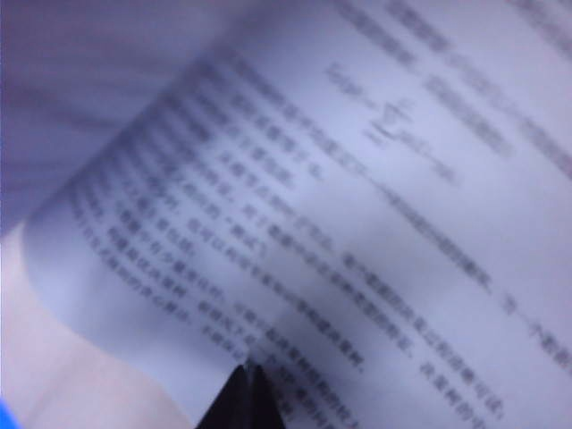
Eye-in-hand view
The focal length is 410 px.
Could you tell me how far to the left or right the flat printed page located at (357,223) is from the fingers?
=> 2.4 centimeters right
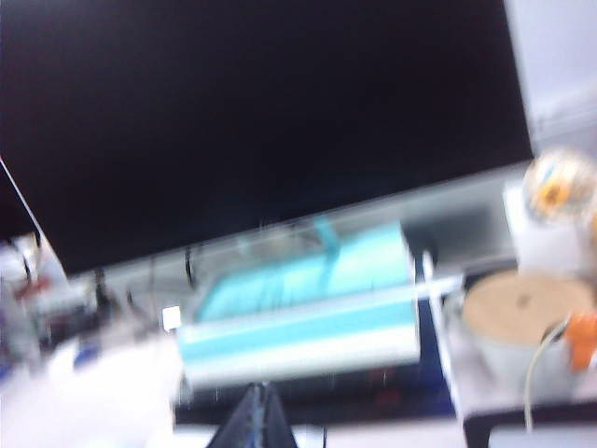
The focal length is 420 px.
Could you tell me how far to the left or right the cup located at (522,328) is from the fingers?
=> 18.6 centimeters right
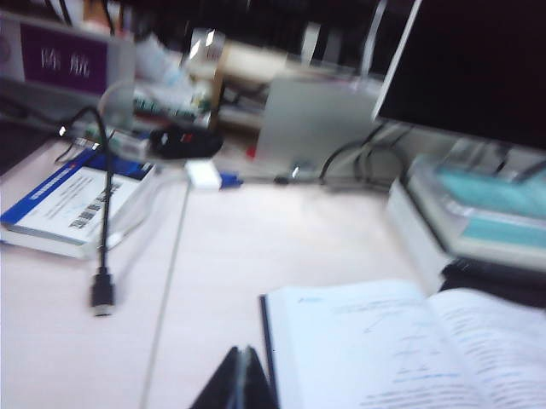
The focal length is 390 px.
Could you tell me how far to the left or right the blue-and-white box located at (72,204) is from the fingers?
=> 22.7 centimeters left
